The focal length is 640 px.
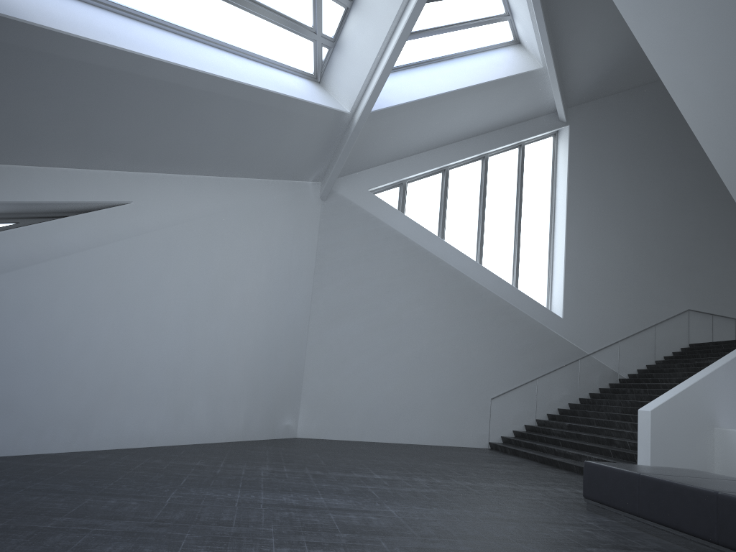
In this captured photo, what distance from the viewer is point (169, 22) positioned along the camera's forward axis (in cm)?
957

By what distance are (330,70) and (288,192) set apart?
2.73 metres

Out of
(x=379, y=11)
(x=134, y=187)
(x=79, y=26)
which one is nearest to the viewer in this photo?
(x=79, y=26)

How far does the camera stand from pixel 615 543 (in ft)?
19.1

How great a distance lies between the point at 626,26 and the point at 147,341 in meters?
14.8

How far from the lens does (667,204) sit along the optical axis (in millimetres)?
20614

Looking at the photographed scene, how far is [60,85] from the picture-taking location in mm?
7644

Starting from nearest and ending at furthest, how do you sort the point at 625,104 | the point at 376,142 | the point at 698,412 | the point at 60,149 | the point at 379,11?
the point at 60,149
the point at 698,412
the point at 379,11
the point at 376,142
the point at 625,104

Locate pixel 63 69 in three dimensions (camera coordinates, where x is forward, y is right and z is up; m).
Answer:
(7.50, -3.58, 2.43)

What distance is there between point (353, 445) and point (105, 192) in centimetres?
735

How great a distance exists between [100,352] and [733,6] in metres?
10.3

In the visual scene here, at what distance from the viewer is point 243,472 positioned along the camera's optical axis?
812 cm

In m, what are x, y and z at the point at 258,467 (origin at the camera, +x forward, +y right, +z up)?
(8.73, -1.50, -2.62)

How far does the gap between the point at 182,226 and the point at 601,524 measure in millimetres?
7603

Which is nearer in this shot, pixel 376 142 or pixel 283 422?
pixel 283 422

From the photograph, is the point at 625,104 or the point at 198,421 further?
the point at 625,104

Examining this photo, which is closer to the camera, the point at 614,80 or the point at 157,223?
the point at 157,223

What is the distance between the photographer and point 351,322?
15.3 m

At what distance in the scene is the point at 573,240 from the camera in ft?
61.3

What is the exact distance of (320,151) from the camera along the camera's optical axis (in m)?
14.0

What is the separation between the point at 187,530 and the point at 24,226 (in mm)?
5665

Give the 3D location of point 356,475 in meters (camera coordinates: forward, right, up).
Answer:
(8.84, -0.15, -2.77)

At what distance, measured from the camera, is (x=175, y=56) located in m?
8.99
